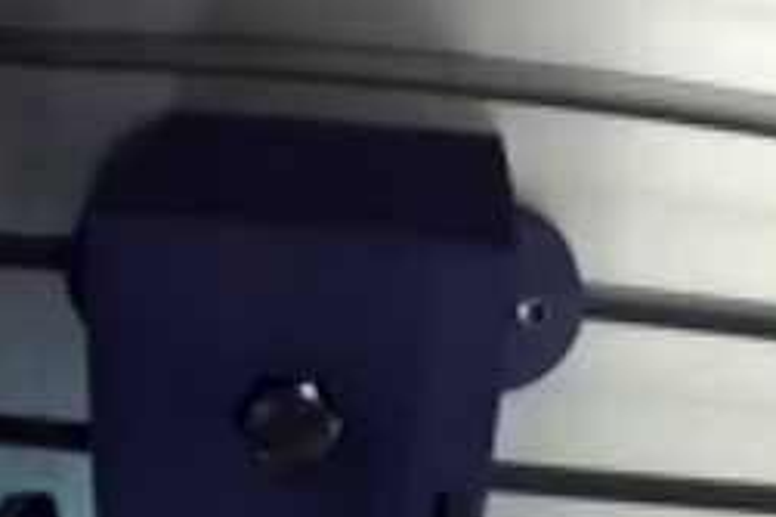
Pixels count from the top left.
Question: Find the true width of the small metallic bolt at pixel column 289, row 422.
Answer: 17 millimetres

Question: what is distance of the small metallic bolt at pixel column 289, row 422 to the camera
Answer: 209 millimetres

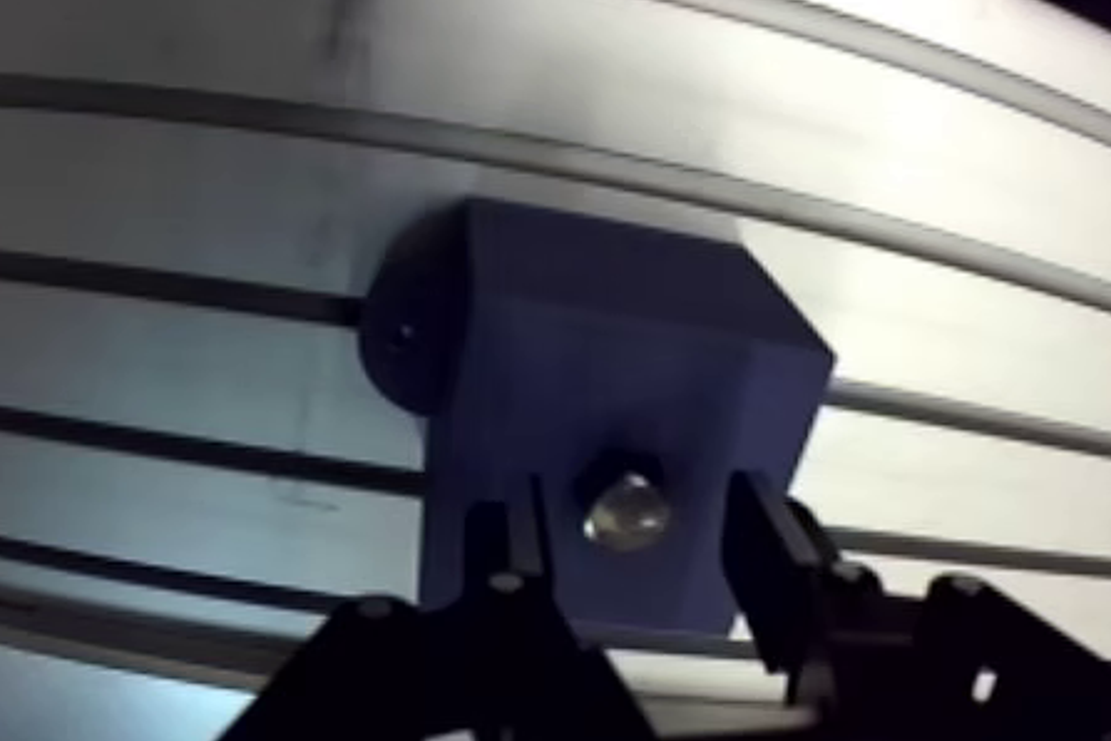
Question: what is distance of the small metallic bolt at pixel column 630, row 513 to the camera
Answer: 186 millimetres

